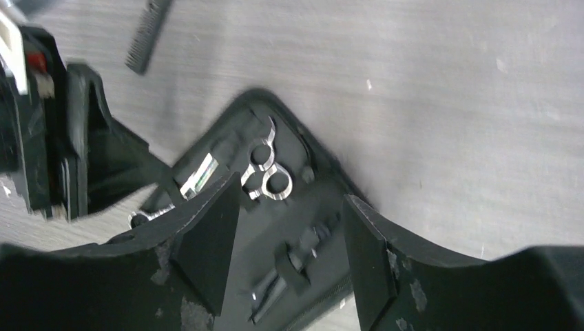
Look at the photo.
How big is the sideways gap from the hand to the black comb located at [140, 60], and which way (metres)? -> left 0.148 metres
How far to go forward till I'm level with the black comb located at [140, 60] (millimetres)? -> ~184 millimetres
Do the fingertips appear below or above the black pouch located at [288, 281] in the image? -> above
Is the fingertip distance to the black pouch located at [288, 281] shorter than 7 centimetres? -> no
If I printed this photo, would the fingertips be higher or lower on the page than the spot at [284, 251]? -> higher
